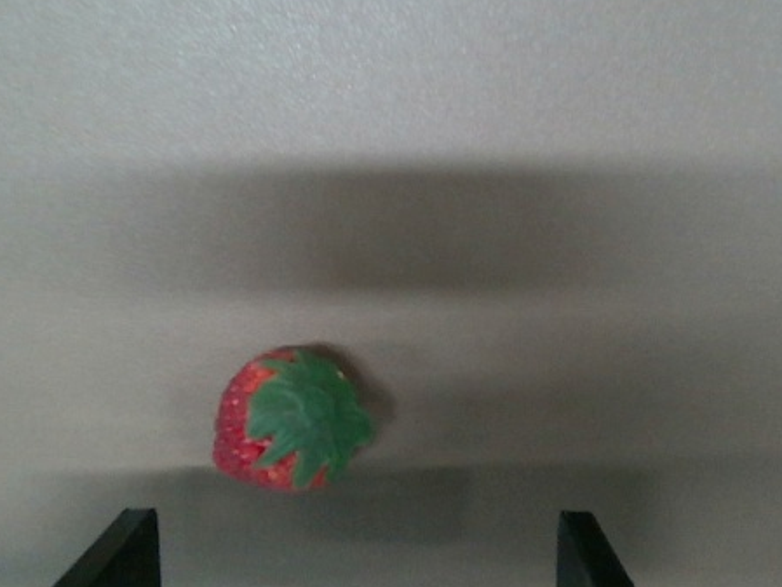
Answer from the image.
the small red strawberry at 289,420 camera depth - 143 mm
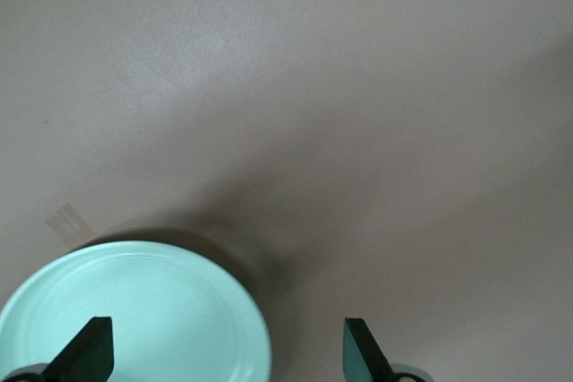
the pale mint-green plate at 193,346 camera depth - 306 mm
